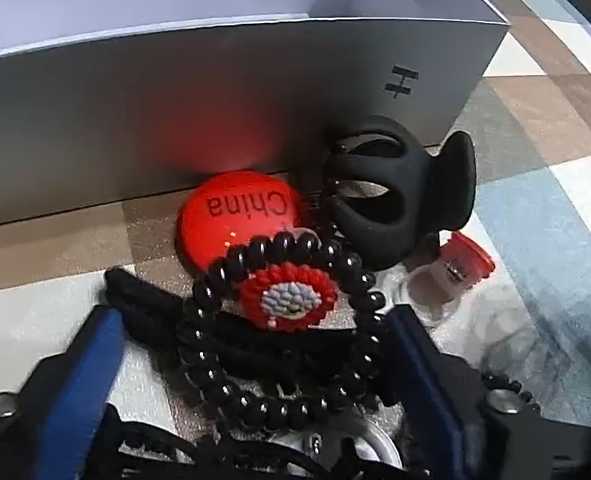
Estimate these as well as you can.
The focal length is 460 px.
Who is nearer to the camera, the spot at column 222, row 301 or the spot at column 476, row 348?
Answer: the spot at column 222, row 301
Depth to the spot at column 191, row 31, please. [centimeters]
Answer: about 9.5 cm
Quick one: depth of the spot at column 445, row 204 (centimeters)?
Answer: about 12.7 cm
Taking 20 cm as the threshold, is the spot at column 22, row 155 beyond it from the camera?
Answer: no
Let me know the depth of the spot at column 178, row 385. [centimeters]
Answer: about 11.8 cm
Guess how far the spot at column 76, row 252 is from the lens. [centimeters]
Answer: about 12.9 cm
